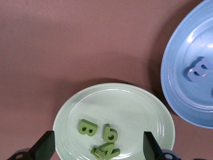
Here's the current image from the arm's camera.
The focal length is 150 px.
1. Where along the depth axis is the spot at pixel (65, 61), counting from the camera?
about 23.6 centimeters
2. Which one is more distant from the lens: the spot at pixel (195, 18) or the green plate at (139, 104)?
the green plate at (139, 104)
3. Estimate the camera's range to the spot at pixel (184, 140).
about 27.2 centimeters
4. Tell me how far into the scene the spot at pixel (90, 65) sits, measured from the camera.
about 23.7 centimeters
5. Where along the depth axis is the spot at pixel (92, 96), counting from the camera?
about 24.5 centimeters
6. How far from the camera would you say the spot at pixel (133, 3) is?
about 20.9 centimeters
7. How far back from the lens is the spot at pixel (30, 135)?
about 28.0 centimeters
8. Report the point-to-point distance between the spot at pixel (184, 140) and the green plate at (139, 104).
about 11.6 centimeters
